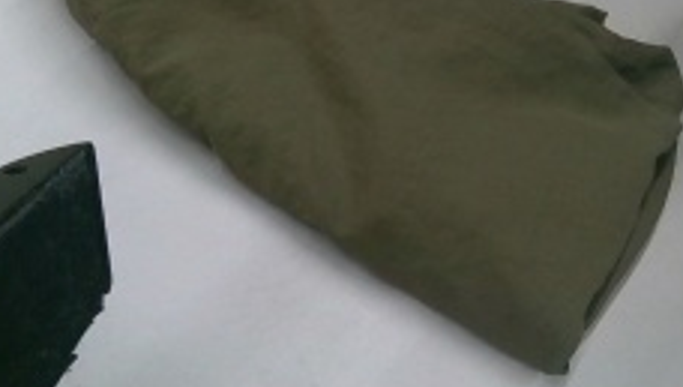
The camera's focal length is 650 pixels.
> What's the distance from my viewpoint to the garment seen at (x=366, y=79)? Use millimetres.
257 mm.
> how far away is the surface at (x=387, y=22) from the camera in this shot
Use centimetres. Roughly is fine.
28 cm.
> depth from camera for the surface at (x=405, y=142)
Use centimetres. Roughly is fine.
24 cm.
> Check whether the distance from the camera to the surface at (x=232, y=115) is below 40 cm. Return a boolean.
True
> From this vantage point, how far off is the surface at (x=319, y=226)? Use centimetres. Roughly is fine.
24 cm.
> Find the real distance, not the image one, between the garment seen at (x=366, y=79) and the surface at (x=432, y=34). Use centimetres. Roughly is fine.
4 cm.
